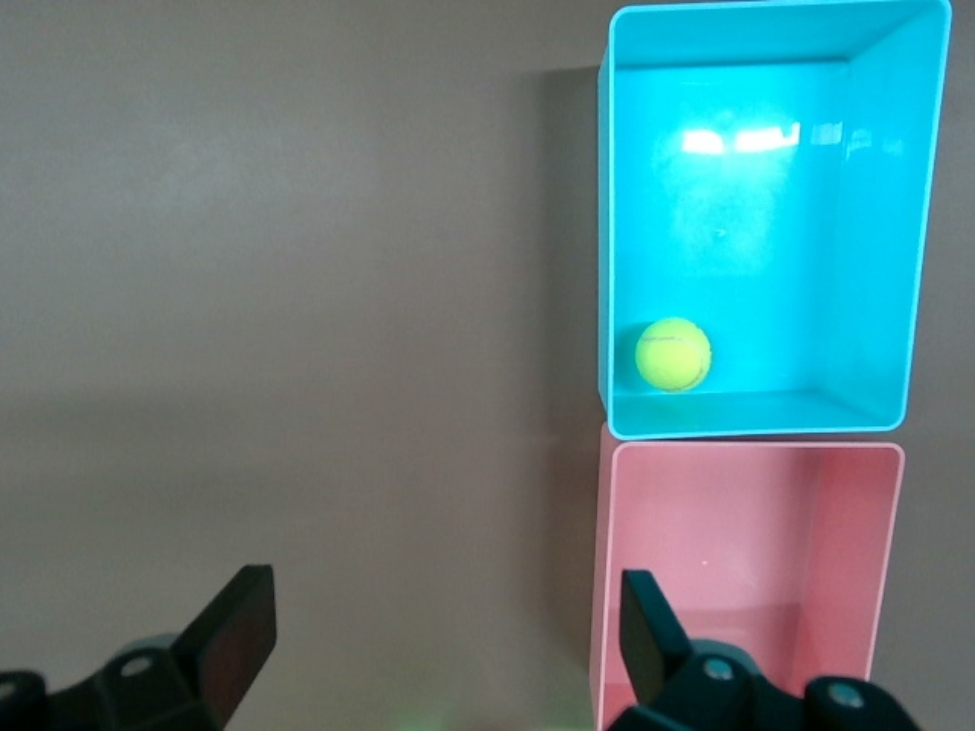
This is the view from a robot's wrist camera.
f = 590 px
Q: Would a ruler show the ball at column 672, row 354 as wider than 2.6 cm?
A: Yes.
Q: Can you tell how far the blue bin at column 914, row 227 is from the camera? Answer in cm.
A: Approximately 44.4 cm.
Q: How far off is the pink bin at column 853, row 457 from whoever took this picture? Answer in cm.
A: Approximately 53.6 cm.
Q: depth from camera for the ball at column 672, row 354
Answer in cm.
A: Approximately 50.4 cm.
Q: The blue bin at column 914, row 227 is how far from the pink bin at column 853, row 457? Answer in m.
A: Approximately 0.210 m.
